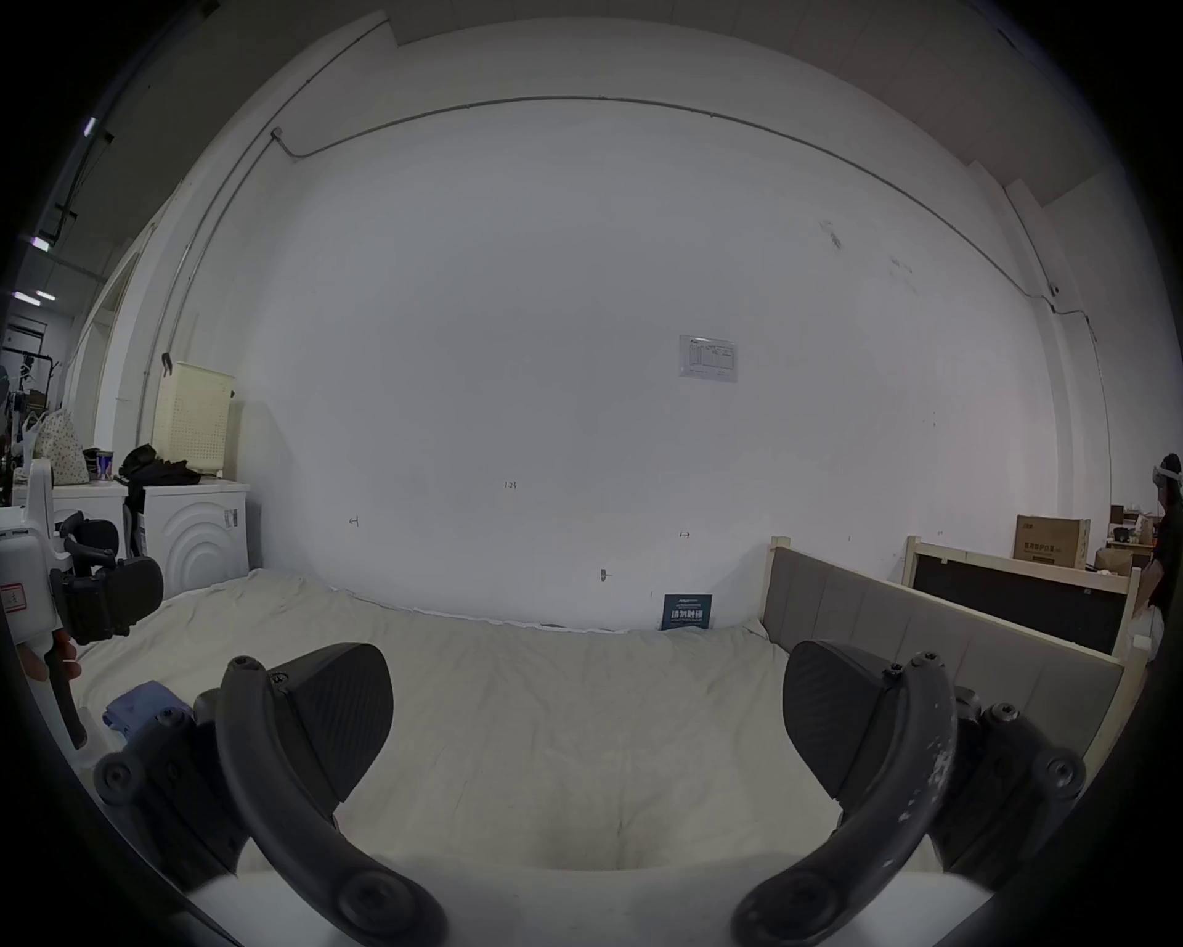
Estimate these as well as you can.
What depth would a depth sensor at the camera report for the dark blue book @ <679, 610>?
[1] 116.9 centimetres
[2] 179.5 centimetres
[1]
